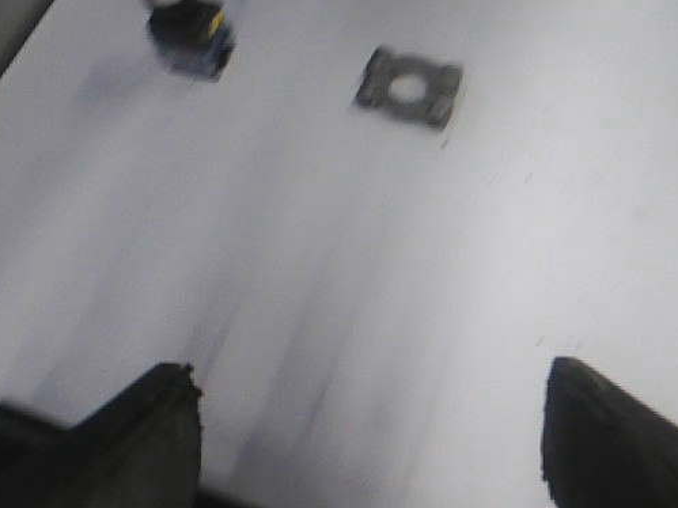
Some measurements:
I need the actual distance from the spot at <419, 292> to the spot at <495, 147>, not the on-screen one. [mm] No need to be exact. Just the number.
93
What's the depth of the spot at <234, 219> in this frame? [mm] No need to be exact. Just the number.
358
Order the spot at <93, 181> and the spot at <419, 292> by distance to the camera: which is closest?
spot at <419, 292>
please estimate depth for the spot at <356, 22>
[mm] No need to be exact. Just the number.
404
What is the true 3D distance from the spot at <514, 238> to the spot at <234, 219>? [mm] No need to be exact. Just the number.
147
